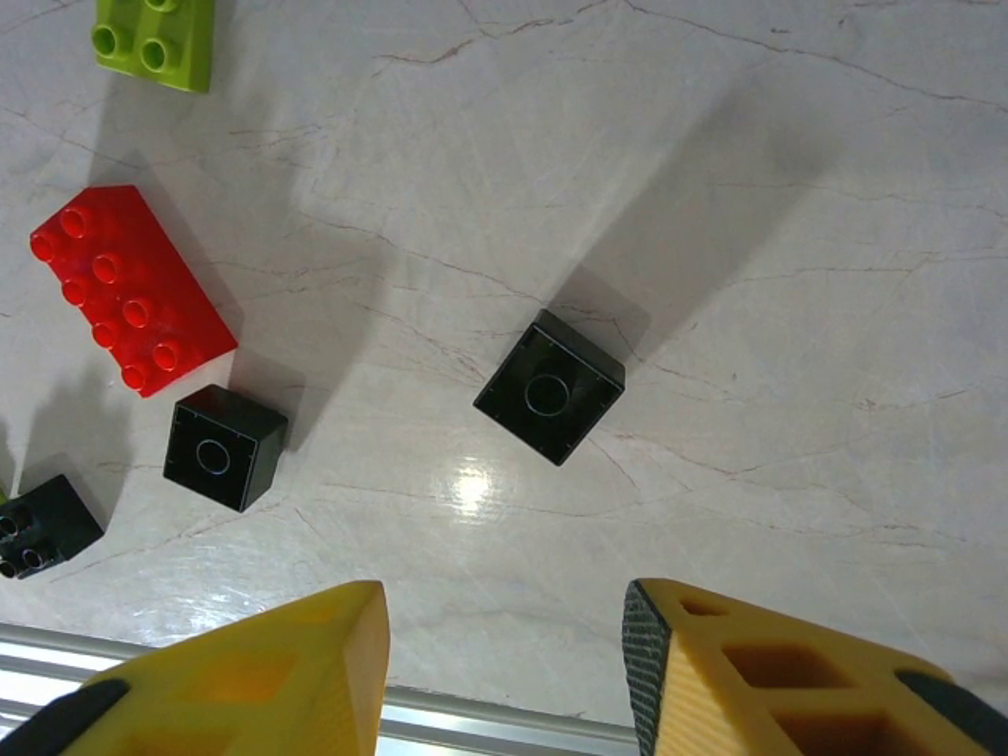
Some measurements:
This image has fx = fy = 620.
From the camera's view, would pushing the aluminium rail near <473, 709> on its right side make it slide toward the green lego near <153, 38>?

yes

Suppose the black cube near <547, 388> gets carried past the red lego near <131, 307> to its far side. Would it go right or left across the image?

left

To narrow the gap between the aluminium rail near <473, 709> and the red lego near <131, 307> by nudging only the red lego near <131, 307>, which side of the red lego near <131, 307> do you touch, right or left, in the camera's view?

left

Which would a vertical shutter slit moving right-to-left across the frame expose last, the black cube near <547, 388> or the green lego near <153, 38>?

the green lego

